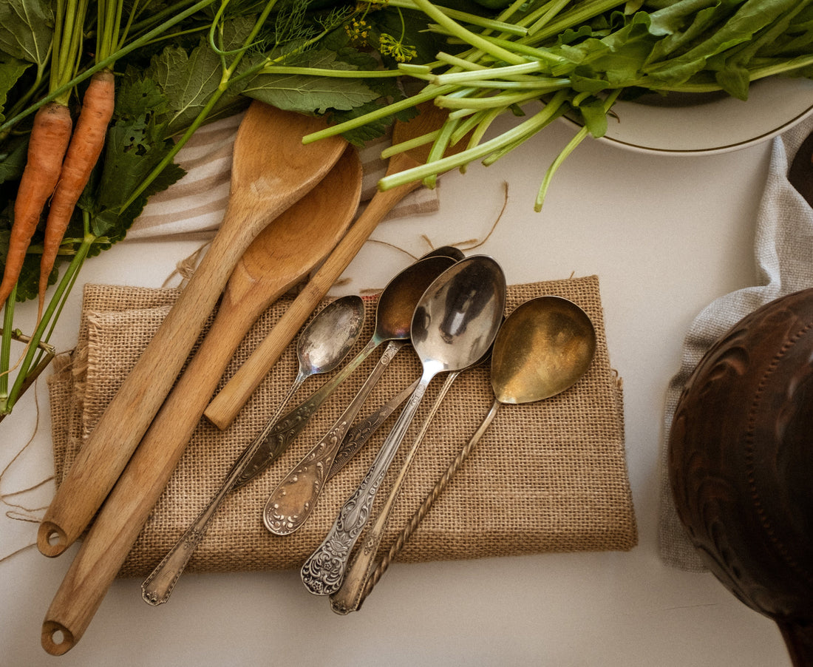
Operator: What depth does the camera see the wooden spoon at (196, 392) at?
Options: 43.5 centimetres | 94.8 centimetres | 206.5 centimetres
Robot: 43.5 centimetres
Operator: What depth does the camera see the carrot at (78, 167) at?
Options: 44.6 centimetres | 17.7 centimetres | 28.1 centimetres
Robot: 44.6 centimetres
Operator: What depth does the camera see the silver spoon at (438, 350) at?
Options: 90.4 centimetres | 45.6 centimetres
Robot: 45.6 centimetres
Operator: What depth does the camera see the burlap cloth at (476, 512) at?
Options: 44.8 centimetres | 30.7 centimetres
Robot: 44.8 centimetres
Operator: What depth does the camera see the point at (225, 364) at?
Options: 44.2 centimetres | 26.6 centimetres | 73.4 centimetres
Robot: 44.2 centimetres
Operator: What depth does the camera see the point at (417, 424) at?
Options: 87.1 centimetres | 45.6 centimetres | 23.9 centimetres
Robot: 45.6 centimetres
